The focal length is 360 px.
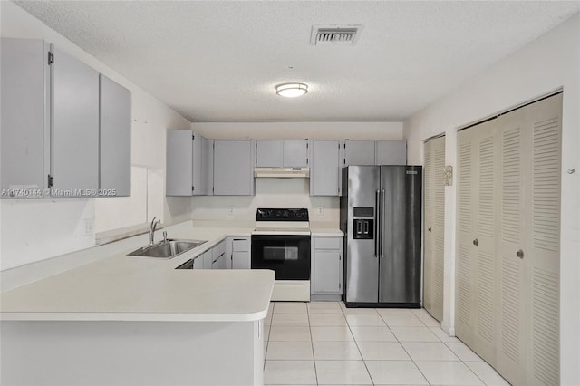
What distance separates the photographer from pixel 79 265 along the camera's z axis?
8.05 ft

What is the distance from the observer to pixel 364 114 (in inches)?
183

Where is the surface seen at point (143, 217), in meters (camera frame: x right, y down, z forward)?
(-1.48, 0.24, 3.61)

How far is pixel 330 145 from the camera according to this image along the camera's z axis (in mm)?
4812

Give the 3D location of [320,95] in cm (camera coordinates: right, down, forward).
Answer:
(32, -102, 371)

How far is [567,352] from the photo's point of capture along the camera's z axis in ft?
6.40

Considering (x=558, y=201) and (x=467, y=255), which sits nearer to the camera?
(x=558, y=201)

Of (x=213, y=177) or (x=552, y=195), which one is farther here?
(x=213, y=177)

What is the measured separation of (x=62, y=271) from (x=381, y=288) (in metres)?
3.36

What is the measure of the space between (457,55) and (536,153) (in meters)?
0.89

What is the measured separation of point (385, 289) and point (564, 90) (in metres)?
2.94

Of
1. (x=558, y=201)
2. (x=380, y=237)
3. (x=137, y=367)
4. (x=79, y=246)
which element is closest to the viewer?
(x=137, y=367)

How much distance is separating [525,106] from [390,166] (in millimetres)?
1928

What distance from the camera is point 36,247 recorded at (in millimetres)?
2111

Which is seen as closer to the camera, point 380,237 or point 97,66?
point 97,66

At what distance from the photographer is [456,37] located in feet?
7.52

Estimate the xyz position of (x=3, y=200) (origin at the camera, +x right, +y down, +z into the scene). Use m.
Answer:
(-1.52, 0.04, 1.89)

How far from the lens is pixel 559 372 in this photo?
6.64ft

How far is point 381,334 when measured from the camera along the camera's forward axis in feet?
11.4

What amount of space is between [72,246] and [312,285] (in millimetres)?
2882

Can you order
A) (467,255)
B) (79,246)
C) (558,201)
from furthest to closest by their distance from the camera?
1. (467,255)
2. (79,246)
3. (558,201)

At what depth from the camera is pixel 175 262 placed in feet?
8.54

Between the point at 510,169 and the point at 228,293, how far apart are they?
7.00ft
